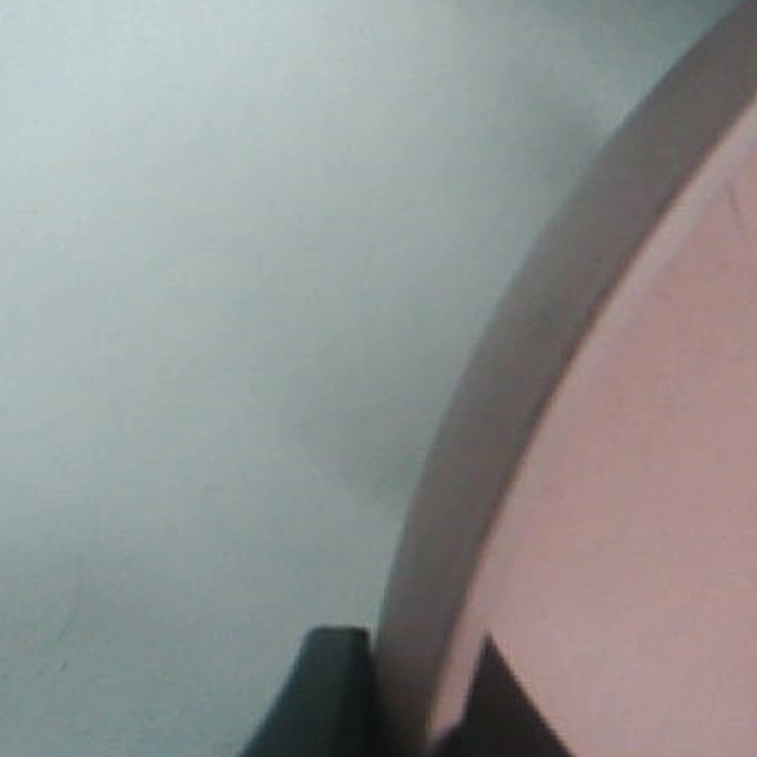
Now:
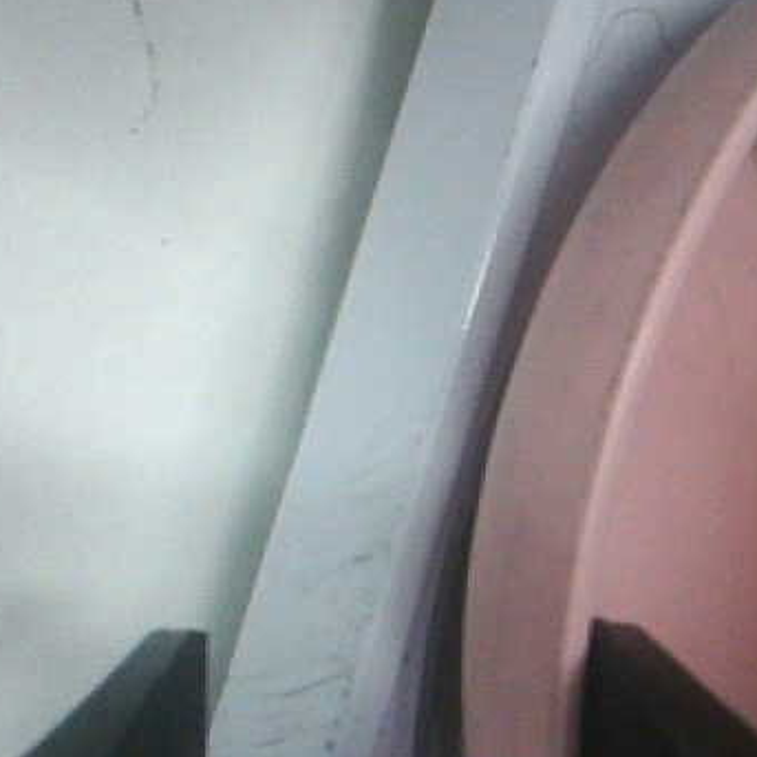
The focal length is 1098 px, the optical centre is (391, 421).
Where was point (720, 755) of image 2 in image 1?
on the gripper
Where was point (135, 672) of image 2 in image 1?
on the gripper
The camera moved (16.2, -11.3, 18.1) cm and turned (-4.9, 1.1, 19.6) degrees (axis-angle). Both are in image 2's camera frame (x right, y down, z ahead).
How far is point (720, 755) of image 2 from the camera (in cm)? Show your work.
In image 1: it moves with the camera, so can't triangulate
Estimated depth ≈ 8.8 cm
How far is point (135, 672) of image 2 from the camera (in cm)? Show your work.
In image 1: it moves with the camera, so can't triangulate
Estimated depth ≈ 10.3 cm
